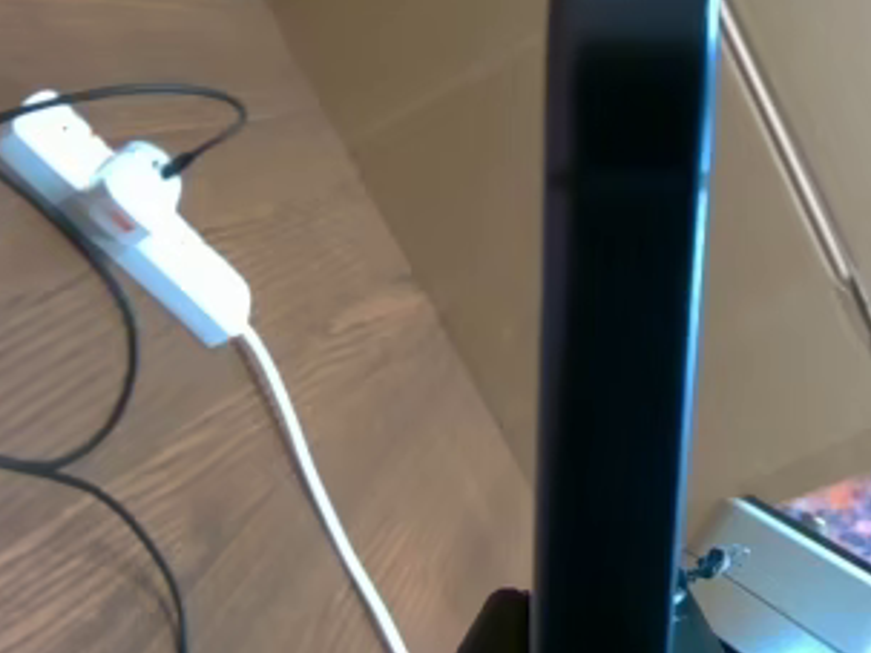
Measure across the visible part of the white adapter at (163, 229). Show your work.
True size: about 19.3 cm
Endpoints: (30, 112), (248, 304)
Size in the image = sqrt((248 - 30)^2 + (304 - 112)^2) = 290 px
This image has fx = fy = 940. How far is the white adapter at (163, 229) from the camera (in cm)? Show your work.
Depth = focal length * true size / size in the image = 940 * 19.3 / 290 = 62.6 cm
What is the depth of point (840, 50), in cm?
96.2
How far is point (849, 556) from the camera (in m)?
0.158
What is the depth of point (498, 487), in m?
1.040
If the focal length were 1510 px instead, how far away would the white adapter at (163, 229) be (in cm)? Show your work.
Depth = focal length * true size / size in the image = 1510 * 19.3 / 290 = 100.5 cm
